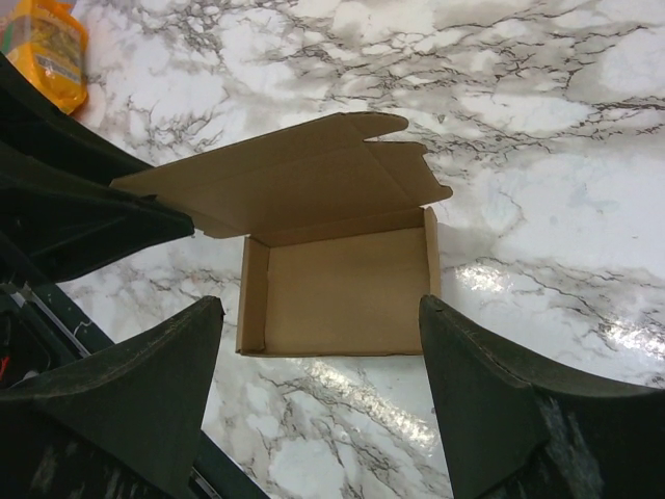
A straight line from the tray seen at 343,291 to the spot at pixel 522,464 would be 0.205 m long.
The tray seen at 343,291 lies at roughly 0.271 m from the camera.
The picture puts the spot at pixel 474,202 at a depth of 0.248 m.
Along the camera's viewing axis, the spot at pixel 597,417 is 0.048 m out.
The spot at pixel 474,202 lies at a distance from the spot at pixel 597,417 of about 0.214 m.
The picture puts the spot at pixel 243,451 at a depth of 0.280 m.
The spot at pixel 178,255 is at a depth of 0.358 m.
